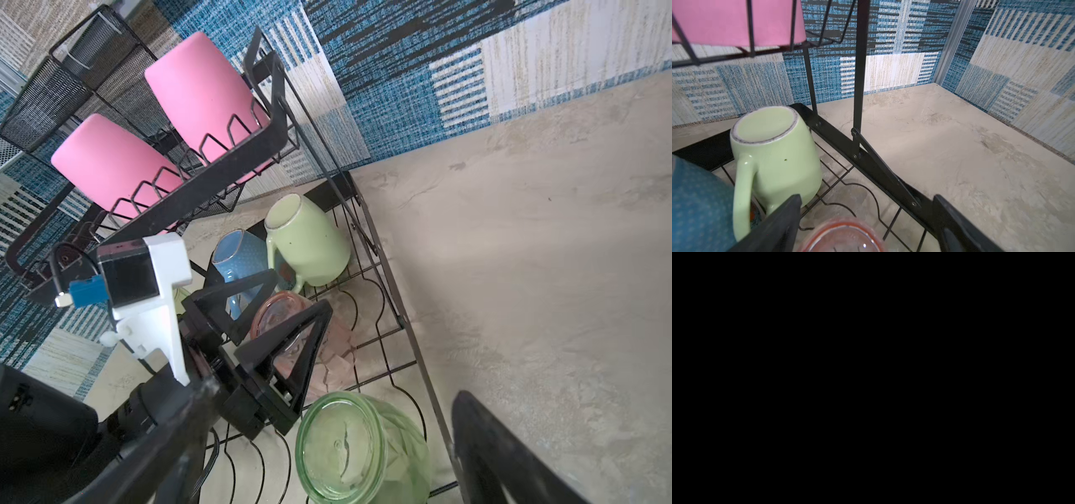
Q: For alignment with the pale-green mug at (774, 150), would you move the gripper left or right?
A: Left for the pale-green mug at (774, 150).
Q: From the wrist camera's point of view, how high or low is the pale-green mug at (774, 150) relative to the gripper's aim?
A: Shift 1.3 cm up to line up.
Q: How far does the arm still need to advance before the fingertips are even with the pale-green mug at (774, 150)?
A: Close to 3.6 cm.
